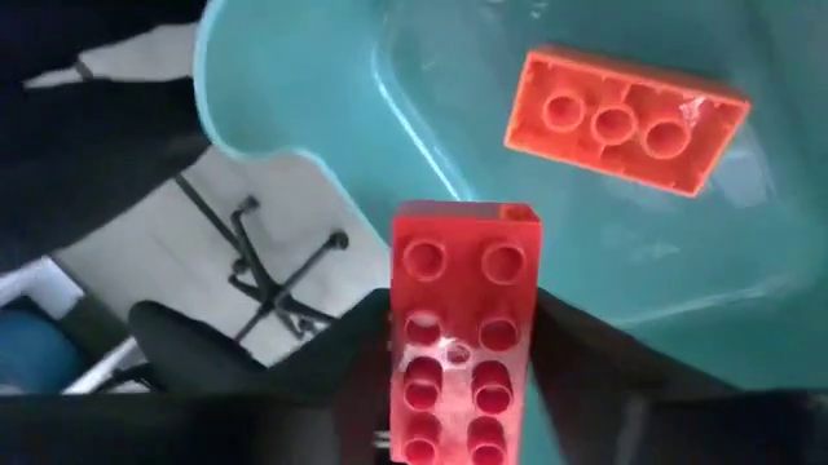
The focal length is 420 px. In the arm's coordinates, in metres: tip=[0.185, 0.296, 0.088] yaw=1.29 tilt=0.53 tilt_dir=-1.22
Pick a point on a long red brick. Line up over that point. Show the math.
Long red brick: at (459, 341)
Spot straight below the gripper: (463, 303)
Error right in the picture ≈ 0.005 m
Error up in the picture ≈ 0.006 m (measured parallel to the ground, though from here the point appears below the landing spot)
Picture right, in the arm's axes = (cos(yaw), sin(yaw)) = (cos(1.29), sin(1.29)) = (0.277, 0.961)
Picture up, in the arm's axes = (-sin(yaw), cos(yaw)) = (-0.961, 0.277)
Move = error right * picture right + error up * picture up = 0.005 * (0.277, 0.961) + 0.006 * (-0.961, 0.277) = (-0.004, 0.006) m
New position = tip + move = (0.185, 0.296) + (-0.004, 0.006) = (0.181, 0.302) m
Distance to move = sqrt((-0.004)^2 + 0.006^2) = 0.007 m
Lined up before moving (within 0.02 m)? 0.007 < 0.02, so yes
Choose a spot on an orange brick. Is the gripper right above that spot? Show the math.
Orange brick: at (628, 119)
Spot straight below the gripper: (463, 303)
Error right in the picture ≈ 0.026 m
Error up in the picture ≈ 0.032 m
Picture right, in the arm's axes = (cos(yaw), sin(yaw)) = (cos(1.29), sin(1.29)) = (0.277, 0.961)
Picture up, in the arm's axes = (-sin(yaw), cos(yaw)) = (-0.961, 0.277)
Move = error right * picture right + error up * picture up = 0.026 * (0.277, 0.961) + 0.032 * (-0.961, 0.277) = (-0.024, 0.034) m
New position = tip + move = (0.185, 0.296) + (-0.024, 0.034) = (0.161, 0.330) m
Distance to move = sqrt((-0.024)^2 + 0.034^2) = 0.042 m
Lined up (within 0.02 m)? 0.042 >= 0.02, so no
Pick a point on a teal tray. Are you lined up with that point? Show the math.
Teal tray: at (325, 91)
Spot straight below the gripper: (463, 303)
Error right in the picture ≈ -0.081 m
Error up in the picture ≈ 0.025 m
Picture right, in the arm's axes = (cos(yaw), sin(yaw)) = (cos(1.29), sin(1.29)) = (0.277, 0.961)
Picture up, in the arm's axes = (-sin(yaw), cos(yaw)) = (-0.961, 0.277)
Move = error right * picture right + error up * picture up = -0.081 * (0.277, 0.961) + 0.025 * (-0.961, 0.277) = (-0.046, -0.071) m
New position = tip + move = (0.185, 0.296) + (-0.046, -0.071) = (0.139, 0.225) m
Distance to move = sqrt((-0.046)^2 + (-0.071)^2) = 0.085 m
Lined up (within 0.02 m)? 0.085 >= 0.02, so no
